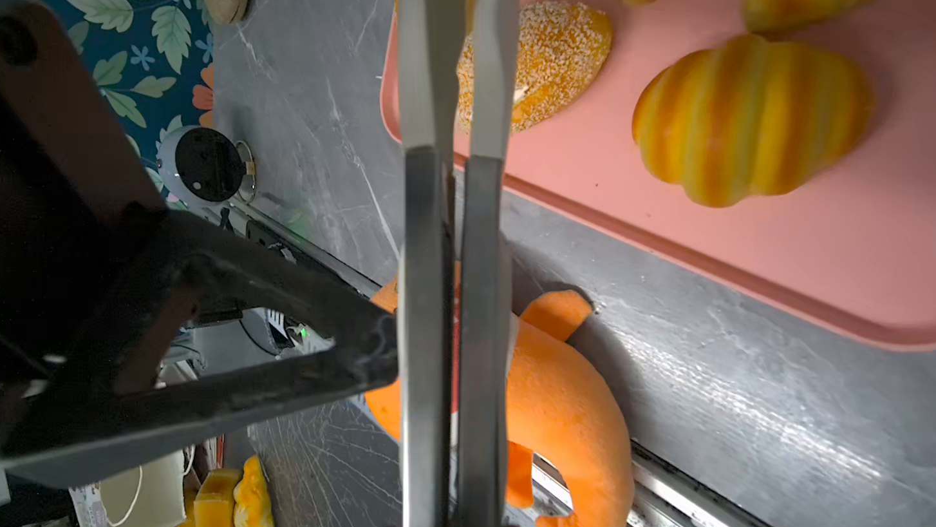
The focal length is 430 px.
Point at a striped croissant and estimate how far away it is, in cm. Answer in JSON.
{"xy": [754, 111], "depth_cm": 18.0}
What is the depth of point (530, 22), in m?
0.238
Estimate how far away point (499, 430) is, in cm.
8.3
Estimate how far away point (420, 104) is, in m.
0.078
